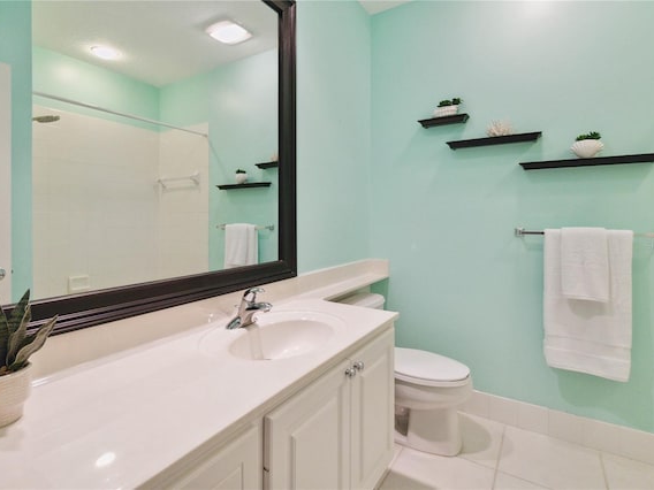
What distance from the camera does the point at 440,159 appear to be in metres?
2.13

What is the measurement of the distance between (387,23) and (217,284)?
2.04 metres

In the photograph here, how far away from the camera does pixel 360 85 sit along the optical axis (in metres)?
2.24

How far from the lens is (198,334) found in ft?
3.71

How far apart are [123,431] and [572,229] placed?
1958 mm

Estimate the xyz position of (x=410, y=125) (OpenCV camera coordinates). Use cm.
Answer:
(53, -76, 221)

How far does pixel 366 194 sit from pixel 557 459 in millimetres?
1744

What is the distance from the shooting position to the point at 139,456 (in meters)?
0.55

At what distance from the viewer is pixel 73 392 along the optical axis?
75cm

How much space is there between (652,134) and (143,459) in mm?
2260

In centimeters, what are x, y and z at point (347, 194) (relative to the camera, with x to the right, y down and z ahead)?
(12, -30, 211)

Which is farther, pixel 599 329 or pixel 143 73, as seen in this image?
pixel 599 329

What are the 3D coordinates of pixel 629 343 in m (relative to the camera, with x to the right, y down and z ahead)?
(1.40, 0.46, 1.64)

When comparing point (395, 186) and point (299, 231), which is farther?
point (395, 186)

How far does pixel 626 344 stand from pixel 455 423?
87cm

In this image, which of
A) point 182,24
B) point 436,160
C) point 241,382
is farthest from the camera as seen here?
point 436,160

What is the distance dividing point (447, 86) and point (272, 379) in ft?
6.51

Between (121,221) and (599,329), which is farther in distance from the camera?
(599,329)

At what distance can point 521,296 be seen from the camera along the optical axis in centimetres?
195

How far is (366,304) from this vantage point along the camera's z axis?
1996 mm

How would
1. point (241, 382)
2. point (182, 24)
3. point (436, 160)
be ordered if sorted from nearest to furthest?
1. point (241, 382)
2. point (182, 24)
3. point (436, 160)

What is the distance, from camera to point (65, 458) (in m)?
0.54

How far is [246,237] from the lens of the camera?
150cm
